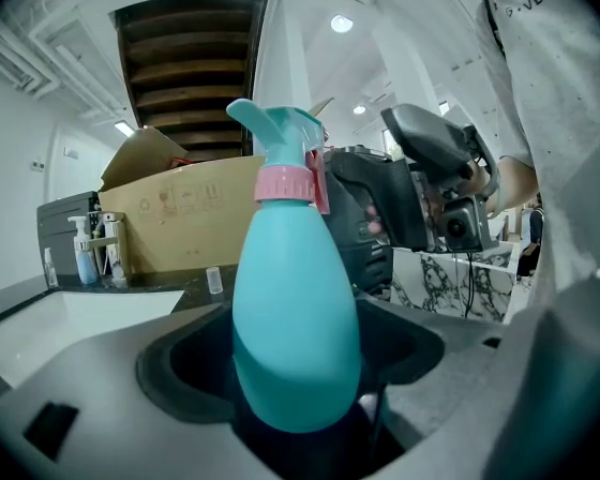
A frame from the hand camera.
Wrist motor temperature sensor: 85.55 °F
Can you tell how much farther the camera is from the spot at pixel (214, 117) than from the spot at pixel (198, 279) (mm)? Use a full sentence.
Along the depth axis, the spot at pixel (214, 117) lies beyond the spot at pixel (198, 279) by 1016 mm.
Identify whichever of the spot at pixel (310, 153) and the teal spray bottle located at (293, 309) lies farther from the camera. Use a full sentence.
When the spot at pixel (310, 153) and the teal spray bottle located at (293, 309) are compared by camera distance, the farther is the spot at pixel (310, 153).
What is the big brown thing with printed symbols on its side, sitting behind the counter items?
It is a cardboard box.
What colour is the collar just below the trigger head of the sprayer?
Pink
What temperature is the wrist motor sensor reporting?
85.55 °F
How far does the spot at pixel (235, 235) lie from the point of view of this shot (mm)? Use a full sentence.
From where the picture was taken, the spot at pixel (235, 235) is about 394 mm away.
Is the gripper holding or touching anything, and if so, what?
A spray bottle
